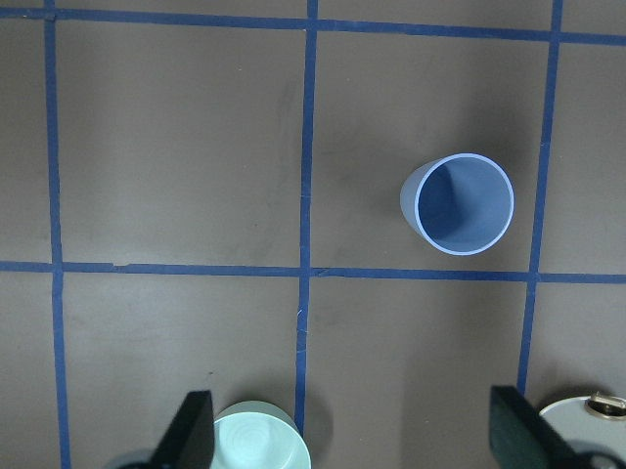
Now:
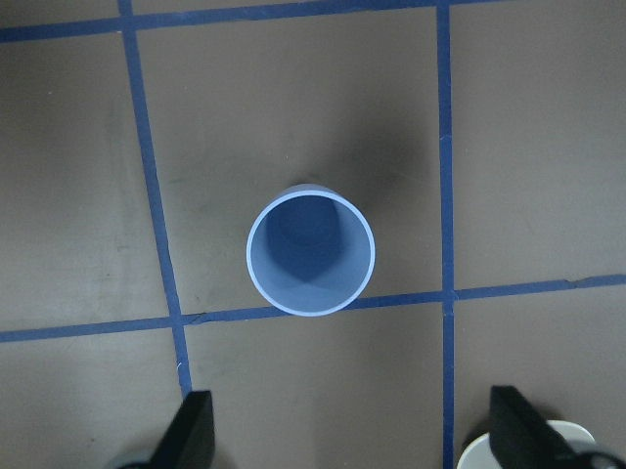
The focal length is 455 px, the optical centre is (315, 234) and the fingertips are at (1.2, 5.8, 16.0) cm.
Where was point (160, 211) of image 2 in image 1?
[309, 177]
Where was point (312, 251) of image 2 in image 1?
[428, 224]
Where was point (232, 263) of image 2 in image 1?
[358, 227]
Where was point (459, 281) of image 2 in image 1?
[543, 266]
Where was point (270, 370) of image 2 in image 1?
[375, 325]
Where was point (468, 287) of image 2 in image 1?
[549, 272]
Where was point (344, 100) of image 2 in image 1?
[470, 104]
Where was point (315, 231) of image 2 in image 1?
[433, 207]
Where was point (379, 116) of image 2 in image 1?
[495, 120]
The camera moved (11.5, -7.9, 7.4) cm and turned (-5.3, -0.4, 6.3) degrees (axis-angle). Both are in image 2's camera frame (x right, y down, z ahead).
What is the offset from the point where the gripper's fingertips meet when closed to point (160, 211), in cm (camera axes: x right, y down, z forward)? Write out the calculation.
Same point in image 1: (309, 177)
Lens distortion: small
Corrected for the turn = (309, 177) rotated by (5.3, 0.4, -6.3) degrees = (303, 135)
Shift in x = 303 - 160 = 143 px
Pixels from centre = 303 - 315 = -12 px
Depth = (focal length * move right - pixels from centre * move ahead) / shift = (455 * 11.5 - (-12) * 7.4) / 143 = (5232.5 - (-88.8)) / 143 = 5321.3 / 143 = 37.2 cm
Right of the camera = (x - centre x) * depth / focal length = (160 - 315) * 37.2 / 455 = -12.7 cm
Down from the camera = (y - centre y) * depth / focal length = (211 - 234) * 37.2 / 455 = -1.9 cm
Offset = (right, down, depth) - fingertips = (-12.7, -1.9, 37.2) - (1.2, 5.8, 16.0) = (-13.9, -7.7, 21.2) cm
Between the fingers? no
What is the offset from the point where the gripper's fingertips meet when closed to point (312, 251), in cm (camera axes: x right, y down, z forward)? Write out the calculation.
Same point in image 1: (428, 224)
Lens distortion: small
Corrected for the turn = (428, 224) rotated by (5.3, 0.4, -6.3) degrees = (428, 169)
Shift in x = 428 - 312 = 116 px
Pixels from centre = 428 - 315 = 113 px
Depth = (focal length * move right - pixels from centre * move ahead) / shift = (455 * 11.5 - 113 * 7.4) / 116 = (5232.5 - 836.2) / 116 = 4396.3 / 116 = 37.9 cm
Right of the camera = (x - centre x) * depth / focal length = (312 - 315) * 37.9 / 455 = -0.2 cm
Down from the camera = (y - centre y) * depth / focal length = (251 - 234) * 37.9 / 455 = 1.4 cm
Offset = (right, down, depth) - fingertips = (-0.2, 1.4, 37.9) - (1.2, 5.8, 16.0) = (-1.4, -4.4, 21.9) cm
Between the fingers? no
